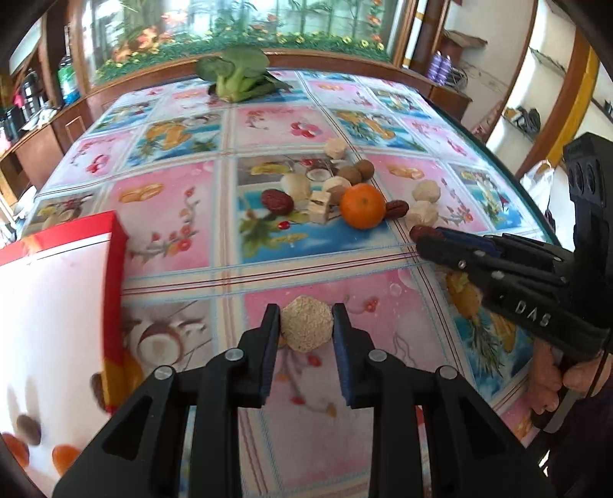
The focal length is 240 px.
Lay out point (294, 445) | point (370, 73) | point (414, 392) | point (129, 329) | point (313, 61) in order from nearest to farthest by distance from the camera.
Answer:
point (414, 392) → point (294, 445) → point (129, 329) → point (313, 61) → point (370, 73)

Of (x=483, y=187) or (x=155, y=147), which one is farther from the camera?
(x=483, y=187)

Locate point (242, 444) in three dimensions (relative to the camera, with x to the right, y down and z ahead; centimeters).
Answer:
(-3.3, 10.3, 9.1)

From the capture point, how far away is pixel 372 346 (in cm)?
8.4

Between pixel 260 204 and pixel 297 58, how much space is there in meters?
1.16

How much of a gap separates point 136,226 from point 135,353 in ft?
0.35

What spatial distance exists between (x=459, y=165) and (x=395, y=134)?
114mm

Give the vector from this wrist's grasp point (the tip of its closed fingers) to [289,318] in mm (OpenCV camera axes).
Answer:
(-6, -3, -21)

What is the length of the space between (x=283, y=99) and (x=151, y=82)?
100.1cm

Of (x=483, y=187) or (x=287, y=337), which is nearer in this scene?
(x=287, y=337)

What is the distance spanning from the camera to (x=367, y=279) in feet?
0.52

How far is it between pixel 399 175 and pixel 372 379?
22.8 cm

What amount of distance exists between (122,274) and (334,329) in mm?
151

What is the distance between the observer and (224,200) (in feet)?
0.61

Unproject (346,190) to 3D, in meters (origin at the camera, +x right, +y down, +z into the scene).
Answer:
(0.033, -0.048, 0.176)

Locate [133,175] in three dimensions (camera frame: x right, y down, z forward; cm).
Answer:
(-18.6, -8.4, 19.8)

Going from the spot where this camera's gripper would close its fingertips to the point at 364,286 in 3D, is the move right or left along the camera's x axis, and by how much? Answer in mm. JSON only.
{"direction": "right", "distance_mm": 42}

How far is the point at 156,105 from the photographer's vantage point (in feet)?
1.03

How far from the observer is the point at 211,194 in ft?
0.62

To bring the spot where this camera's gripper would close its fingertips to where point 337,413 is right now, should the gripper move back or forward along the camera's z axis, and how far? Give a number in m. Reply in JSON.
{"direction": "back", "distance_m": 0.023}

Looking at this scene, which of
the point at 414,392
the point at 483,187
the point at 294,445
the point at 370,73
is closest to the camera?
the point at 414,392

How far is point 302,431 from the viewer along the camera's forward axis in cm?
10.0

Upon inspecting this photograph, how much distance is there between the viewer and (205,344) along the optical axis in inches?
4.80

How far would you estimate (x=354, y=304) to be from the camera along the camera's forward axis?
0.485 feet

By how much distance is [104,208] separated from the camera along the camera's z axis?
0.17 metres

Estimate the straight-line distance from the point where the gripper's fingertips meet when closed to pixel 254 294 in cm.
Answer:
3.5

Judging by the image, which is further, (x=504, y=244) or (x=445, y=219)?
(x=445, y=219)
